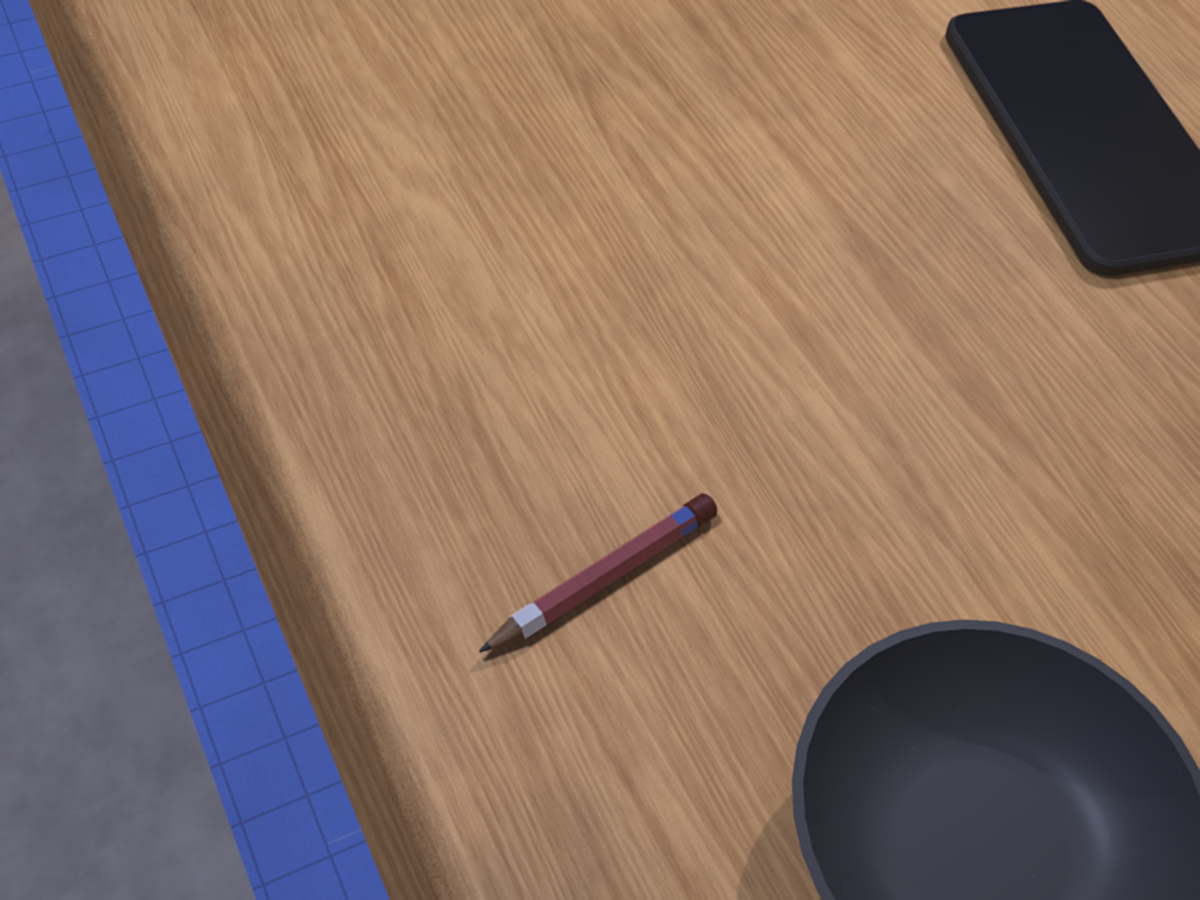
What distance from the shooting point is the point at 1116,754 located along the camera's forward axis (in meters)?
0.40

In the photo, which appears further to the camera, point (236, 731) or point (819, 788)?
point (819, 788)

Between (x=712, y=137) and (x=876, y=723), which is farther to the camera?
(x=712, y=137)

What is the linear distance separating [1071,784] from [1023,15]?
0.34m

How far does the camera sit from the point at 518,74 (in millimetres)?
567

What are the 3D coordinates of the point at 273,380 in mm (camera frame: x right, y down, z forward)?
(-109, -23, 472)

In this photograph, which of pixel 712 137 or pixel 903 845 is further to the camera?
pixel 712 137

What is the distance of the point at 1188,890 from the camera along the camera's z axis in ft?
1.21

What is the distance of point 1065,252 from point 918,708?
0.685 feet

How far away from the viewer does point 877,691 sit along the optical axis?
40.0cm

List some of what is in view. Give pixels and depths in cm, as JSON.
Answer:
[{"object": "phone", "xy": [1087, 132], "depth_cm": 55.6}]

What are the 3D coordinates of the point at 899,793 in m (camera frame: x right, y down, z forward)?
(0.084, 0.096, 0.397)

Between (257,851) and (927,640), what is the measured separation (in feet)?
0.72

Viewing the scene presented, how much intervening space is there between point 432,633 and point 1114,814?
0.20m

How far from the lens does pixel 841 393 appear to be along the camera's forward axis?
1.586 feet

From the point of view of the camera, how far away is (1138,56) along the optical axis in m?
0.60

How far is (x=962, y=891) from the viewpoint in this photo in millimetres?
382

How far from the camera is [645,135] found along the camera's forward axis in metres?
0.55
